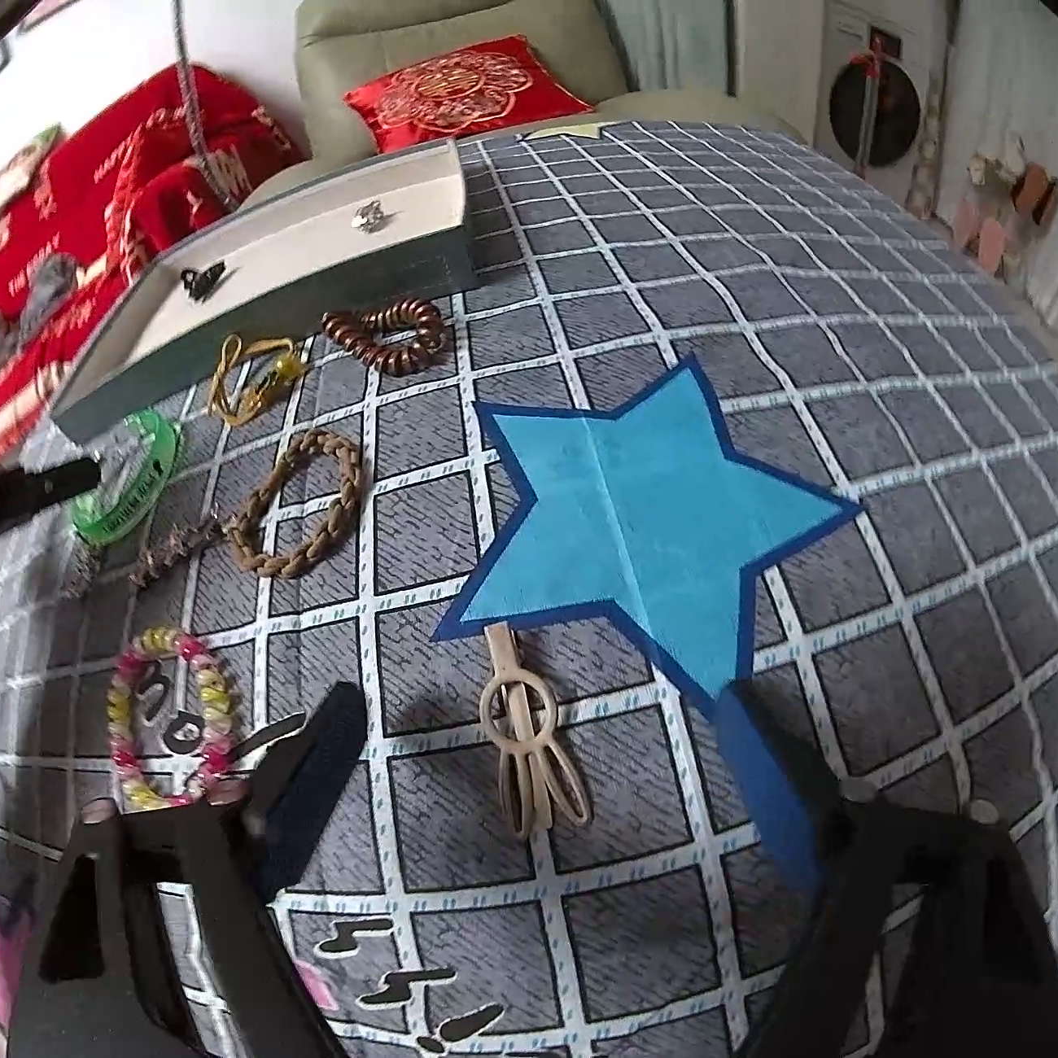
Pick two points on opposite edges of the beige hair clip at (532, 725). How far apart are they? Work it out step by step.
True size ≈ 1.9 cm
Endpoints: (489, 739), (560, 717)
Apparent size = √((560 - 489)² + (739 - 717)²) = 74 px
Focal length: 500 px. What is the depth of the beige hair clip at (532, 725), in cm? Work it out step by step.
Depth = focal length × true size / apparent size = 500 × 1.9 / 74 = 12.8 cm
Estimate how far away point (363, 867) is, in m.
0.107
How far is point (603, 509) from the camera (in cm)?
14.9
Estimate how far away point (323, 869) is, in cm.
10.8
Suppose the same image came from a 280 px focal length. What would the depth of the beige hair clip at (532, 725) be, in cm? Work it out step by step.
Depth = focal length × true size / apparent size = 280 × 1.9 / 74 = 7.2 cm
